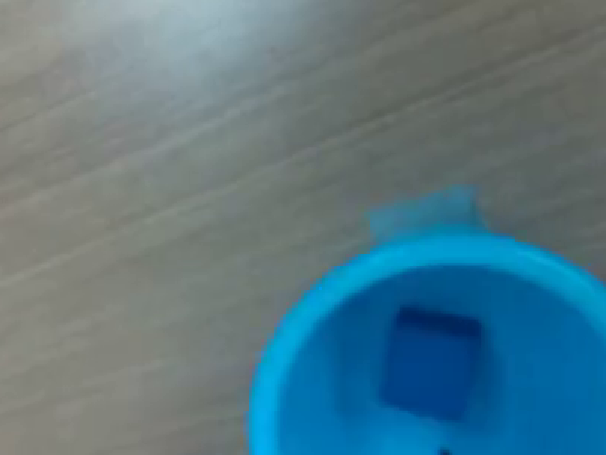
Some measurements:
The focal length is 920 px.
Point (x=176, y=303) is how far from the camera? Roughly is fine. Looking through the camera, point (x=176, y=303) is about 30 centimetres away.
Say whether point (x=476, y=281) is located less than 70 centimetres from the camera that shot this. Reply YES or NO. YES.
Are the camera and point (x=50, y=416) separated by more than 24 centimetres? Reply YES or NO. YES.
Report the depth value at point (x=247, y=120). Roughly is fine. The range from the camera to point (x=247, y=120) is 29 centimetres.
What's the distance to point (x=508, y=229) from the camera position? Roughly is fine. The estimated depth of point (x=508, y=229) from the camera is 28 centimetres.
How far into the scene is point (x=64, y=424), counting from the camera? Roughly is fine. Relative to the camera, point (x=64, y=424) sits at a depth of 32 centimetres.
